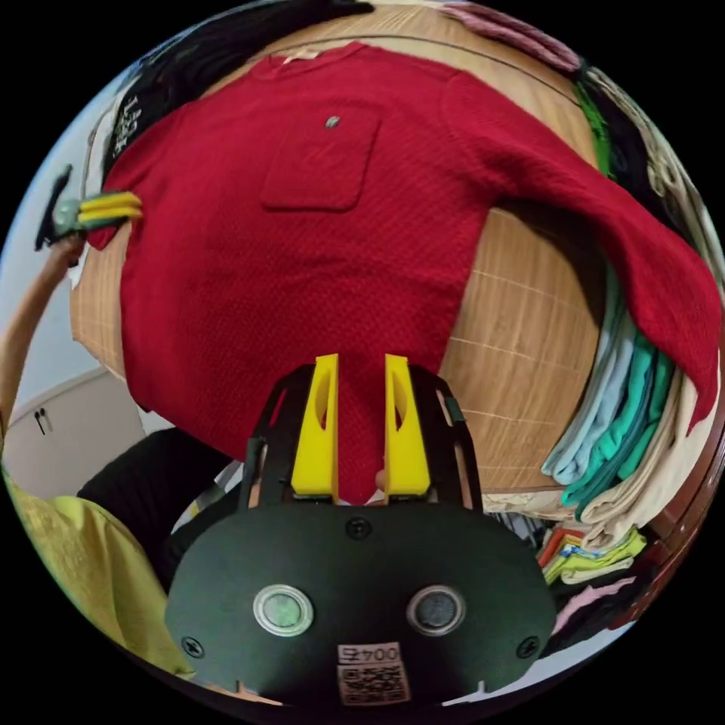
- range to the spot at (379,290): 6.9 inches
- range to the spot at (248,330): 8.1 inches
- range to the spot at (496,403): 7.6 inches
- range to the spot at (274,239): 6.9 inches
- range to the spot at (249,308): 7.8 inches
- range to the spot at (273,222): 6.7 inches
